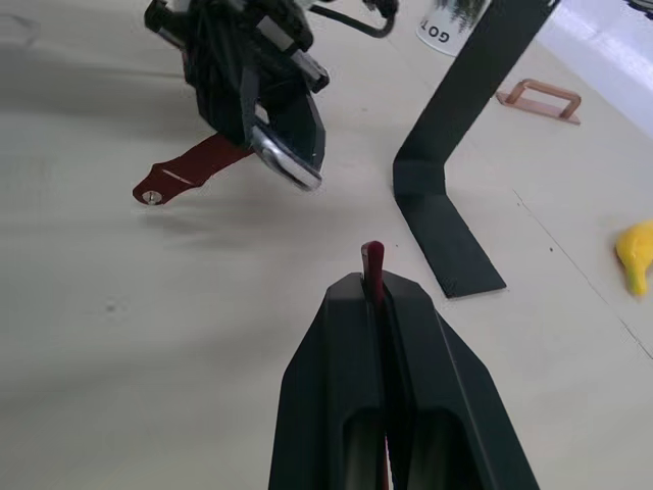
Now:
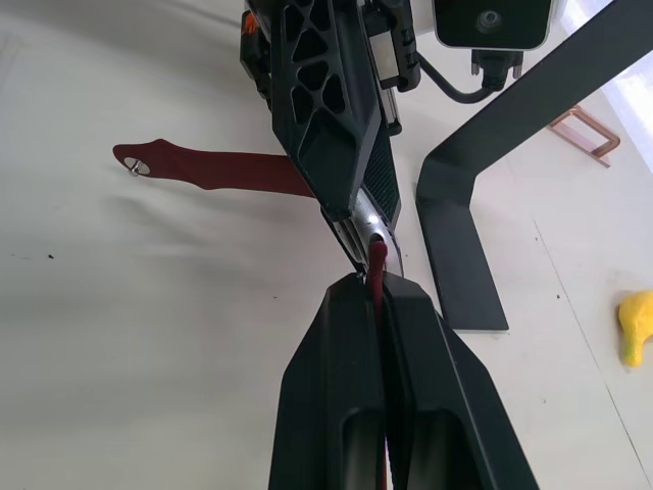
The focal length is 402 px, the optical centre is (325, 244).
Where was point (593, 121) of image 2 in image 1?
[549, 89]
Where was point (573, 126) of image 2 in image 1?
[533, 97]
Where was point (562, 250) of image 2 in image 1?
[547, 209]
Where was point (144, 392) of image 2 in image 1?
[203, 395]
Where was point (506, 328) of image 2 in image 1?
[504, 286]
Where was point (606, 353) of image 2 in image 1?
[611, 289]
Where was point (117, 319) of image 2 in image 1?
[170, 345]
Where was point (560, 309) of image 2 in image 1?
[556, 260]
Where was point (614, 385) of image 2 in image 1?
[626, 315]
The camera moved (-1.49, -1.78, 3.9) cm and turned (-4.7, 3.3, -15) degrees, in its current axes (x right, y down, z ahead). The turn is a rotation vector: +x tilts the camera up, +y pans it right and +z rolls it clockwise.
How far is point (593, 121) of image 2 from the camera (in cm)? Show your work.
In image 1: (549, 89)
Lens distortion: small
Corrected for the turn = (549, 89) rotated by (4.7, -3.3, 15) degrees = (562, 117)
Disparity in x = 562 - 593 = -31 px
Pixels from centre = 562 - 325 = 237 px
Depth = (focal length * move right - pixels from centre * move ahead) / disparity = (402 * (-1.49) - 237 * 3.9) / (-31) = (-598.98 - 924.3) / (-31) = -1523.28 / (-31) = 49.1 cm
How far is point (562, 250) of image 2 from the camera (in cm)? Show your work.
In image 1: (547, 209)
Lens distortion: small
Corrected for the turn = (547, 209) rotated by (4.7, -3.3, 15) degrees = (524, 232)
Disparity in x = 524 - 562 = -38 px
Pixels from centre = 524 - 325 = 199 px
Depth = (focal length * move right - pixels from centre * move ahead) / disparity = (402 * (-1.49) - 199 * 3.9) / (-38) = (-598.98 - 776.1) / (-38) = -1375.08 / (-38) = 36.2 cm
